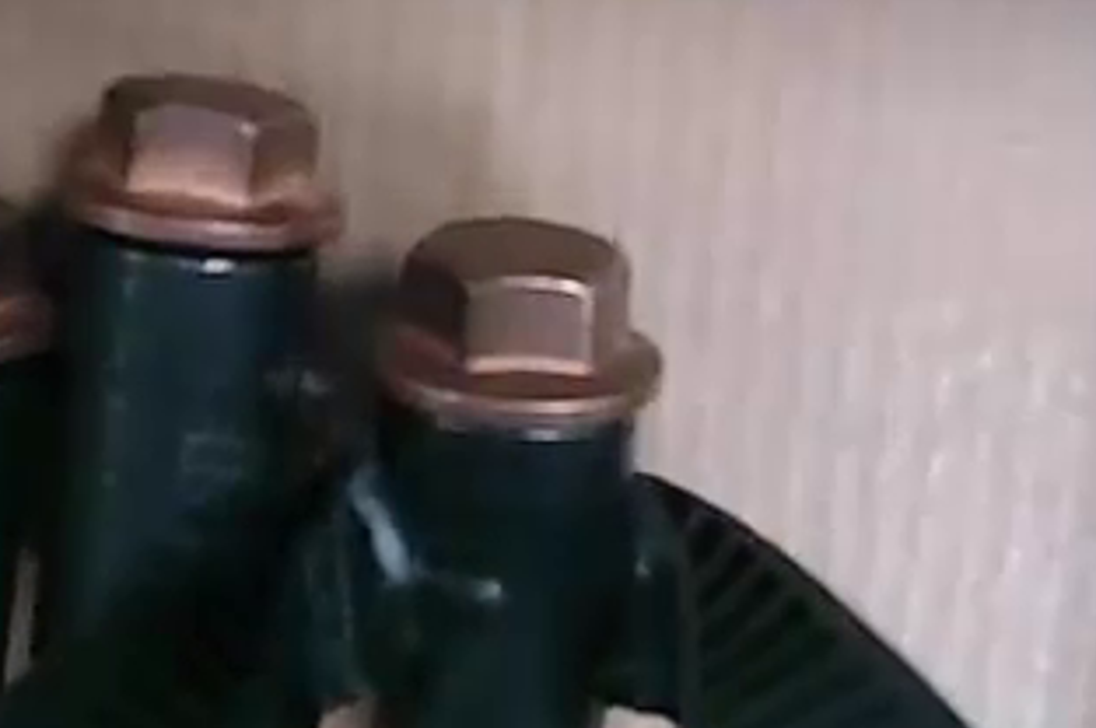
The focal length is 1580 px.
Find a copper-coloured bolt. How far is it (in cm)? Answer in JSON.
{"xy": [187, 162], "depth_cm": 10.6}
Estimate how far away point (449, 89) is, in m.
0.124
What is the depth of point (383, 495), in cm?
11.2
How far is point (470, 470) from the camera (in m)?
0.108
